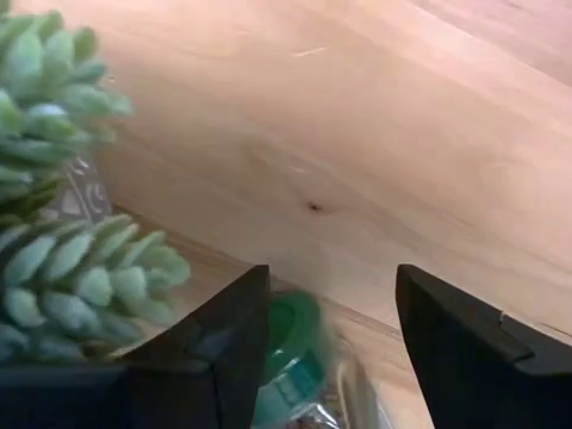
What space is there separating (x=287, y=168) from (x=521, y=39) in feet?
0.245

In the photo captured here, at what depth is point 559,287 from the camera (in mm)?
132

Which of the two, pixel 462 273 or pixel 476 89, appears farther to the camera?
pixel 462 273

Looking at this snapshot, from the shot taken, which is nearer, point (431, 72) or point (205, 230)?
point (431, 72)

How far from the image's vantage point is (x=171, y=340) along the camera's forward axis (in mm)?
63

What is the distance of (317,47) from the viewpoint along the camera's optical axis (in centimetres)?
10.8

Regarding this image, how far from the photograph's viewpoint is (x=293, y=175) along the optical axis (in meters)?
0.124

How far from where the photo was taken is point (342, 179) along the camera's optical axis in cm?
12.4

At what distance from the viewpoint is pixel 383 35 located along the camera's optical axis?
0.105 meters

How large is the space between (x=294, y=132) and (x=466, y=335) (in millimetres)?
74

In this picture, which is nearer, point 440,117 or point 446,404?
point 446,404

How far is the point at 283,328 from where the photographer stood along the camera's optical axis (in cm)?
11.9

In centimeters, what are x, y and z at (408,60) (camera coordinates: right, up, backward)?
(3.5, 4.4, -10.7)

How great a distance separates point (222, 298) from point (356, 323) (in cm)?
8.1

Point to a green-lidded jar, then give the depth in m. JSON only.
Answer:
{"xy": [291, 348], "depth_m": 0.111}

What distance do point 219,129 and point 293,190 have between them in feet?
0.099

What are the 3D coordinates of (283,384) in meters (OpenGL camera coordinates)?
(-0.001, -0.047, -0.106)

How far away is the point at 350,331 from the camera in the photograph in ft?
0.487
